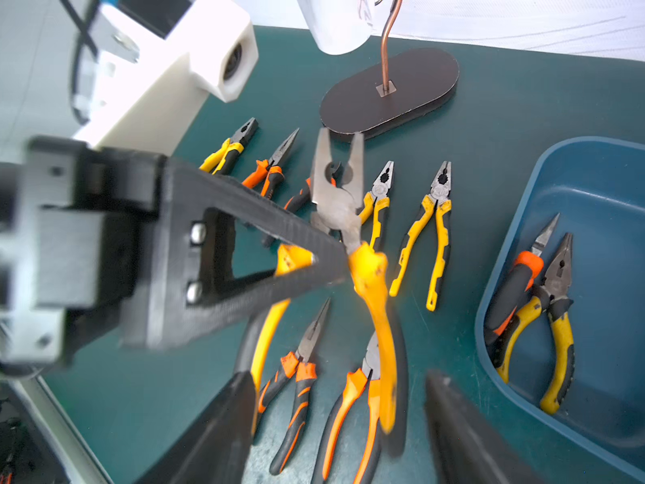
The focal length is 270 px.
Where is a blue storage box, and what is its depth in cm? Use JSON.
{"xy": [629, 194], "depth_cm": 28.6}
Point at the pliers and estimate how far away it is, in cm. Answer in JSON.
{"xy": [435, 202], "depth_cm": 33.4}
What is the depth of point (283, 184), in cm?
42.4
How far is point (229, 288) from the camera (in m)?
0.115
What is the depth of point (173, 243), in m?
0.101
